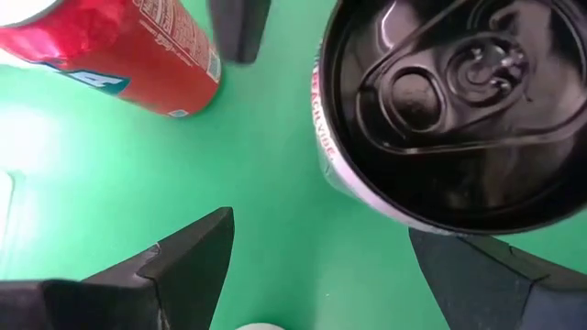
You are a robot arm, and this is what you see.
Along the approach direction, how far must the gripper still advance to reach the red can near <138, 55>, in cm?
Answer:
Estimated 4.0cm.
